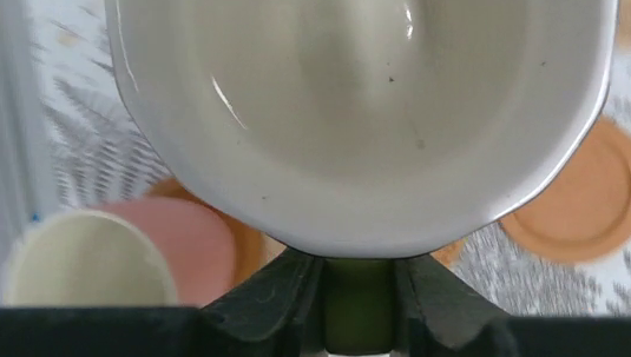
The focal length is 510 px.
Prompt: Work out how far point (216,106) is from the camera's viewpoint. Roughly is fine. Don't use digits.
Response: Ninety-three millimetres.

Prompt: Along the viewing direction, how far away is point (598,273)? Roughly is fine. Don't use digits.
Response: Two hundred eighty-eight millimetres.

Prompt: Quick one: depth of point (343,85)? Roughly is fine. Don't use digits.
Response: One hundred three millimetres.

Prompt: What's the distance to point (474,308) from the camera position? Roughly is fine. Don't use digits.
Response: Seventy-nine millimetres.

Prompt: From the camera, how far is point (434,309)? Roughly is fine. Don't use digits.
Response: Seventy-eight millimetres.

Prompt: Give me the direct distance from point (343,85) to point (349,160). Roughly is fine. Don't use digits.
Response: Sixteen millimetres.

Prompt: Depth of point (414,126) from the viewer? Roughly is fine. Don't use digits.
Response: Ninety-seven millimetres.

